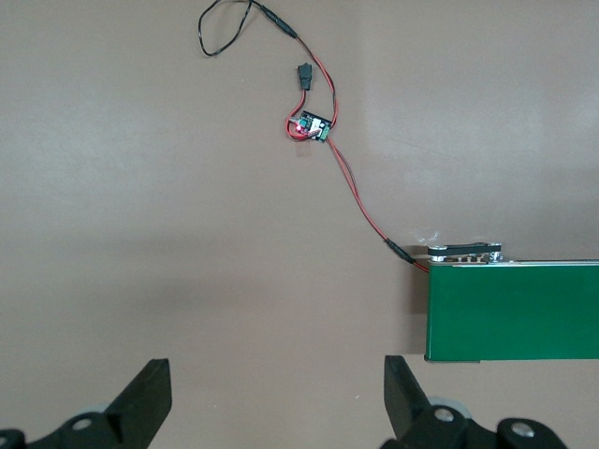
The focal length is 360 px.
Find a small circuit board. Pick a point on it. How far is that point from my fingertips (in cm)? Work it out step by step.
Where the fingertips would meet: pixel (279, 365), depth ≈ 16.4 cm
Small circuit board: pixel (309, 123), depth ≈ 56.5 cm
Ahead = object depth - fingertip depth = 56.5 - 16.4 = 40.1 cm
Right of the fingertips ≈ 2.1 cm
Down from the fingertips ≈ -22.5 cm
Straight-line distance = √(ahead² + right² + down²) = √(40.1² + 2.1² + (-22.5)²) = 46.0 cm
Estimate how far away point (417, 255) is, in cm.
60.1
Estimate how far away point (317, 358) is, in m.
0.623
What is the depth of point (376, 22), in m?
0.554
